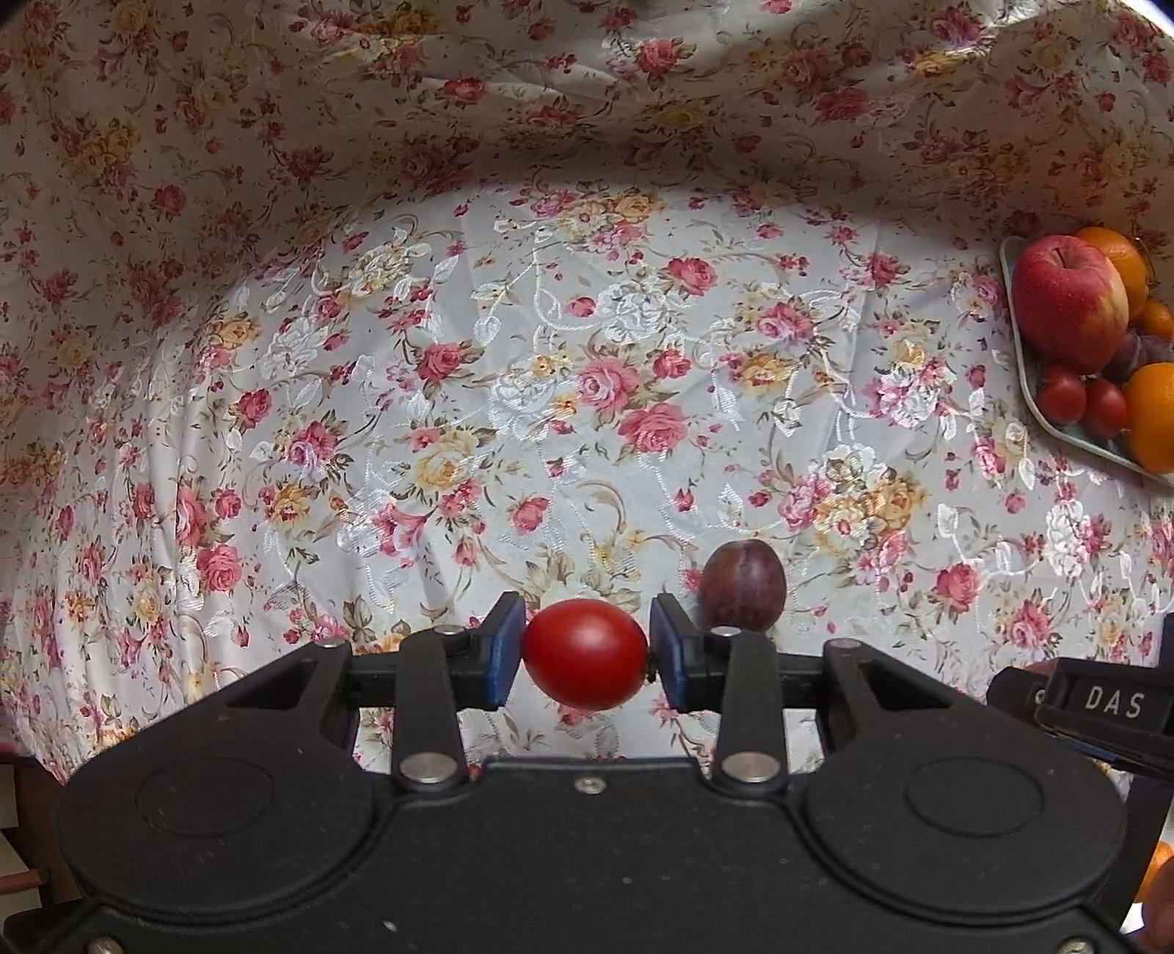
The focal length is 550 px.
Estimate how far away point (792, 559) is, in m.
0.216
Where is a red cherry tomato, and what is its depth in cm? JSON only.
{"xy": [585, 650], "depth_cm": 12.4}
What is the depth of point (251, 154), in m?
0.256
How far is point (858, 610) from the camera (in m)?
0.208
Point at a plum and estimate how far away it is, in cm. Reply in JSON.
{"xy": [743, 581], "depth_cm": 18.7}
